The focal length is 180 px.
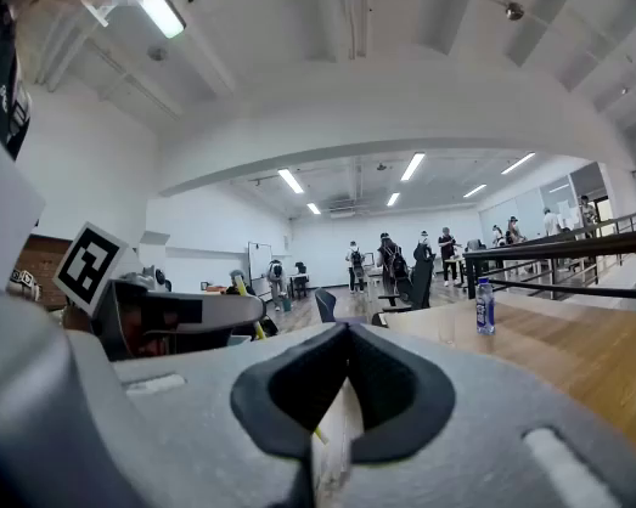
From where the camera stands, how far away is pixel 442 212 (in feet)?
16.372

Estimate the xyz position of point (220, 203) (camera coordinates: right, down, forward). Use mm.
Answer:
(-2162, -1061, 3790)

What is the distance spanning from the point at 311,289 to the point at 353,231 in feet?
7.624

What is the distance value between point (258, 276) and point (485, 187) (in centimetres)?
736.6

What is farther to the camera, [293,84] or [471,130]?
[293,84]

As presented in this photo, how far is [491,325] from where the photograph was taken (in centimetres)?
50.1

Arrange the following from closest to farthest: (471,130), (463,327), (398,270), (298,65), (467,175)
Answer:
(463,327)
(471,130)
(298,65)
(398,270)
(467,175)

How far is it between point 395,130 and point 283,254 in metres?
5.093

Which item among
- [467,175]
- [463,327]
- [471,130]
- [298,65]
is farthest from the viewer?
[467,175]

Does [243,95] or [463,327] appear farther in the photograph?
[243,95]

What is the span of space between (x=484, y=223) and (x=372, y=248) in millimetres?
3839

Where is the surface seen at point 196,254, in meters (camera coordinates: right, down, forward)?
(-2.300, 0.050, 3.243)

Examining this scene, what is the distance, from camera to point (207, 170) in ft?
6.137

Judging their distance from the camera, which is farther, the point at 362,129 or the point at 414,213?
the point at 414,213

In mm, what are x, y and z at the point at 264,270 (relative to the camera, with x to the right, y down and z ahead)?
(-1455, 455, 5005)

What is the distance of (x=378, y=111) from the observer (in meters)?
1.508

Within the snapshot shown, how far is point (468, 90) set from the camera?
1260 mm

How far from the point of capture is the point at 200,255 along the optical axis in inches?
130.45

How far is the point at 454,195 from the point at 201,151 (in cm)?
659.3

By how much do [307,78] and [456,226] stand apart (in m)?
5.778

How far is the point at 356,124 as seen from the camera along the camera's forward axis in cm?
155.4

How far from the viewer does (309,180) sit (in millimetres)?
4762

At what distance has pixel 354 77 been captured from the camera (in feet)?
5.070
